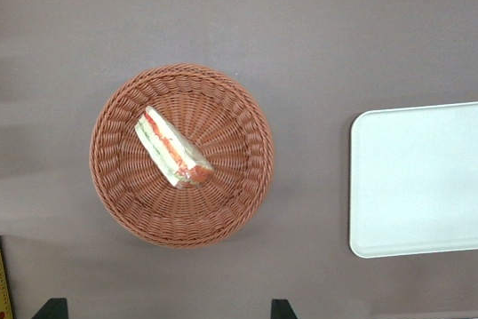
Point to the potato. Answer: There isn't a potato in this view.
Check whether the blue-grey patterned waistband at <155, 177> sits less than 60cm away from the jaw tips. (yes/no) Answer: This image doesn't seem to have a blue-grey patterned waistband in it.
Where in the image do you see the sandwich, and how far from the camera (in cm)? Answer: <170, 148>, 49.4cm
